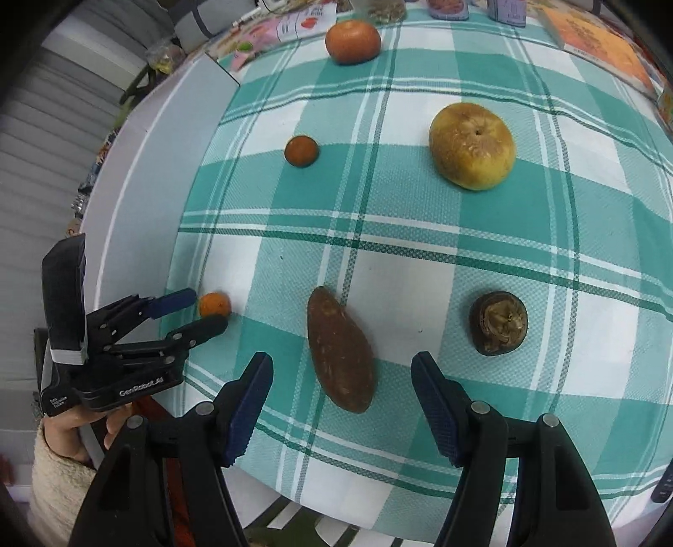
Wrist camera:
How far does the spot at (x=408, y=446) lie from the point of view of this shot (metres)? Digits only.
0.155
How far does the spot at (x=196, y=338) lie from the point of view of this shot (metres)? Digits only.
0.167
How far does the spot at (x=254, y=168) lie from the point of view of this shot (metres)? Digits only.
0.249
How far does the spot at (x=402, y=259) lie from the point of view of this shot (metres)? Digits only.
0.178
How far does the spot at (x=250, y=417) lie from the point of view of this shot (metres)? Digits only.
0.083
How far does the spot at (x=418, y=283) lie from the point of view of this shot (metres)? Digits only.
0.172
